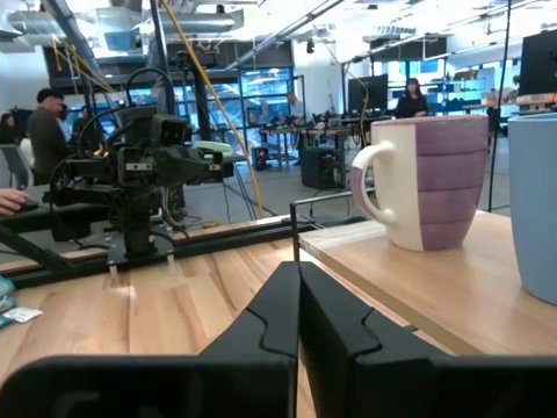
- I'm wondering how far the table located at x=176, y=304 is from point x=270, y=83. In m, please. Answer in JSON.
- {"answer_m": 5.79}
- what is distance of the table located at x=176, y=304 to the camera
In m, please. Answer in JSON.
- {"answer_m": 0.56}
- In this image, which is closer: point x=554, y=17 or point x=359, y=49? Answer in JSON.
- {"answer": "point x=554, y=17"}
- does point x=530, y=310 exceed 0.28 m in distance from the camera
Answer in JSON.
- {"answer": false}
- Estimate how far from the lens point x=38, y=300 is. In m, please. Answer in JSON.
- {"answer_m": 0.60}
